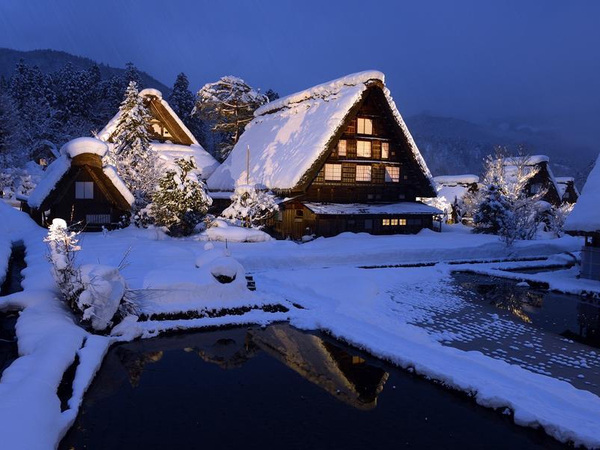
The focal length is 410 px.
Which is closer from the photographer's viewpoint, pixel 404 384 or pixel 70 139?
pixel 404 384

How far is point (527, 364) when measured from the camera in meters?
8.13

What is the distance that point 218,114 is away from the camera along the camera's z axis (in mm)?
46014

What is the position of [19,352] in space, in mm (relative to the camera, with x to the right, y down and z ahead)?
(-5331, 2418, 7815)

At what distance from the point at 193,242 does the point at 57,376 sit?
14445 millimetres

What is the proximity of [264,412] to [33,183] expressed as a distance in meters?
42.1

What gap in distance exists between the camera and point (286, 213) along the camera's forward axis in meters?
28.1

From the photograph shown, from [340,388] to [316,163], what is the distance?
1932 cm

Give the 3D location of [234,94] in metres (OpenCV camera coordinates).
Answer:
(-7.23, -14.43, 45.20)

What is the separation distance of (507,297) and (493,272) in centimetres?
446

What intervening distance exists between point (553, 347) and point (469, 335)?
1769 millimetres

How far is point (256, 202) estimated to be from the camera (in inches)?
986

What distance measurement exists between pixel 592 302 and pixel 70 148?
84.8 ft

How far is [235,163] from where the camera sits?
35.1m

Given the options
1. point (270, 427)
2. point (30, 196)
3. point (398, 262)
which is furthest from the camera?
point (30, 196)

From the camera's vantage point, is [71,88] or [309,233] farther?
[71,88]

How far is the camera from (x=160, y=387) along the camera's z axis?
7.35 metres

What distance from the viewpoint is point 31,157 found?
51.0m

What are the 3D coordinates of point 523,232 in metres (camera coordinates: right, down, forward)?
(15.60, 0.49, 28.53)

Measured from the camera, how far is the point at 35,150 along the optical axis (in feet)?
165

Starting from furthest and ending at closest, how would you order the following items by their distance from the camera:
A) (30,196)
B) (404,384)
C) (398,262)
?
1. (30,196)
2. (398,262)
3. (404,384)

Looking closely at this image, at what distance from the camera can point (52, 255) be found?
33.6 ft

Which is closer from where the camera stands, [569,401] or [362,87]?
[569,401]
